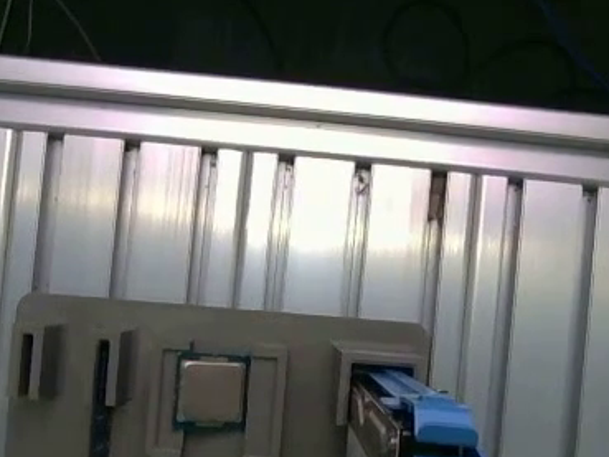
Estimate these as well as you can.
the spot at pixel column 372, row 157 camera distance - 346 mm
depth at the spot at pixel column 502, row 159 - 348 mm
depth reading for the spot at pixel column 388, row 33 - 1223 mm
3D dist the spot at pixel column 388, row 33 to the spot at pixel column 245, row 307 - 986 mm
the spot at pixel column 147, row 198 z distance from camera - 342 mm
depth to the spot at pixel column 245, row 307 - 336 mm
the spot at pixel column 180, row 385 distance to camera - 310 mm
